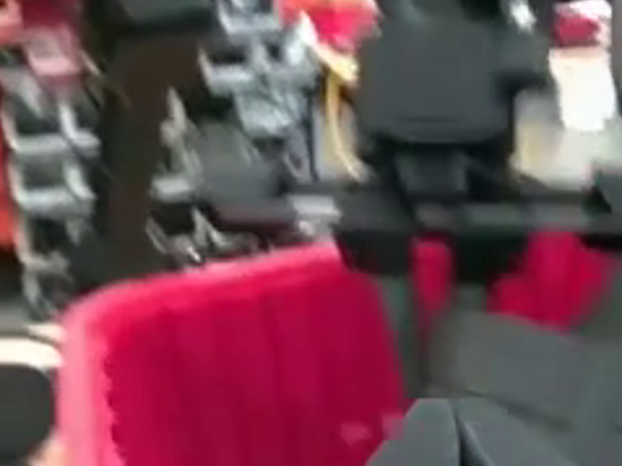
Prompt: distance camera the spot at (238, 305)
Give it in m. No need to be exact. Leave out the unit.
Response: 0.52

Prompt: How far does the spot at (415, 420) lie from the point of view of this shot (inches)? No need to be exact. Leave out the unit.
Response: 4

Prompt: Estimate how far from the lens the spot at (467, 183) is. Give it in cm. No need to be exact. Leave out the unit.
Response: 30

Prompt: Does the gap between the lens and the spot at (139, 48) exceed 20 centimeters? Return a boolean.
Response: True

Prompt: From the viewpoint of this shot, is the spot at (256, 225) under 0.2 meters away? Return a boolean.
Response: False

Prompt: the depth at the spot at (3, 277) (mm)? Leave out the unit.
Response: 2772

